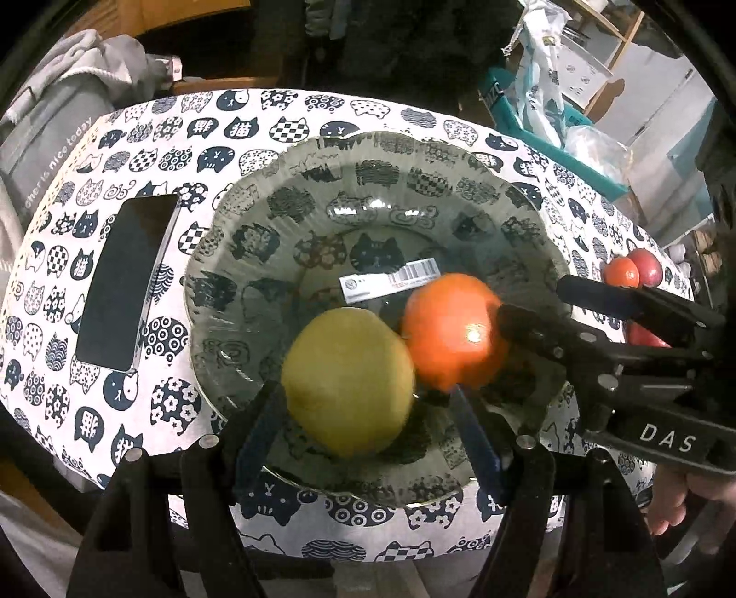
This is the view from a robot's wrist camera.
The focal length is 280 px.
the yellow-green fruit grasp width (millimetres) = 67
farther of the black phone and the small orange seen at (453, 339) = black phone
